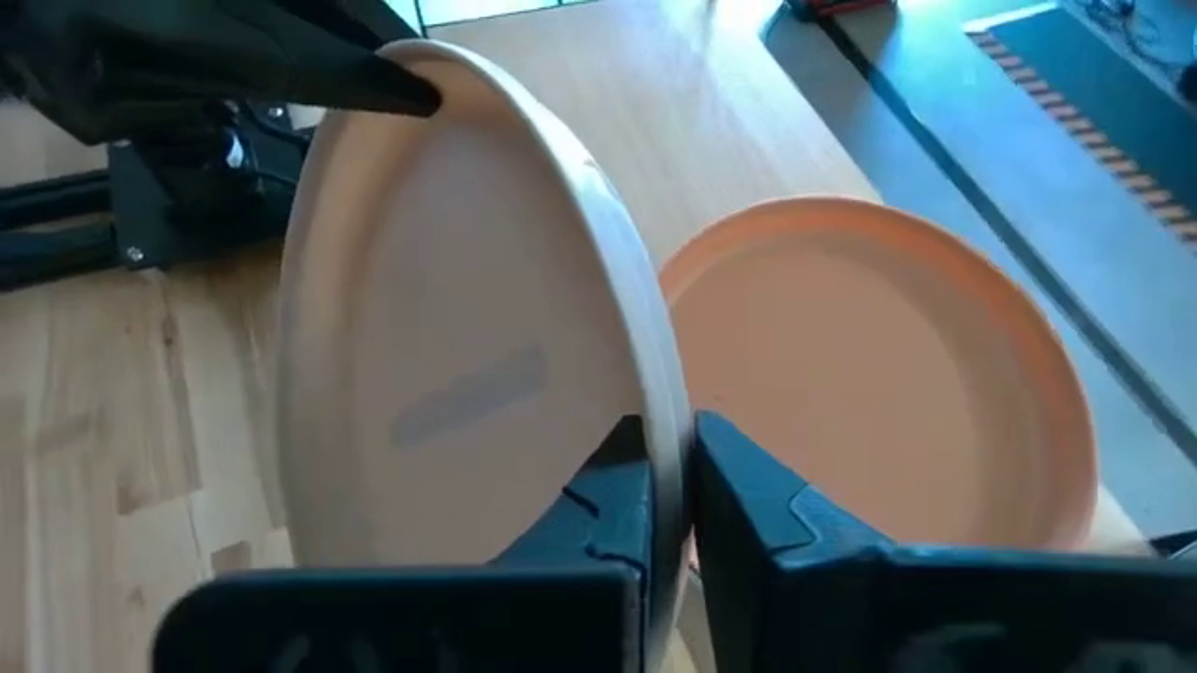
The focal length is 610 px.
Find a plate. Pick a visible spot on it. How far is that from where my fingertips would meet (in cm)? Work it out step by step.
Where the fingertips would meet: at (669, 441), depth: about 10.9 cm
Plate: at (870, 348), depth: about 25.2 cm
Ahead = object depth - fingertip depth = 25.2 - 10.9 = 14.3 cm
Right of the fingertips: about 9.7 cm
Down from the fingertips: about -1.4 cm
Distance = sqrt(ahead^2 + right^2 + down^2) = sqrt(14.3^2 + 9.7^2 + (-1.4)^2) = 17.3 cm
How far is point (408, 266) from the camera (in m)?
0.172
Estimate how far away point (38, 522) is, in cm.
34.0
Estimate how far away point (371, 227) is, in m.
0.180
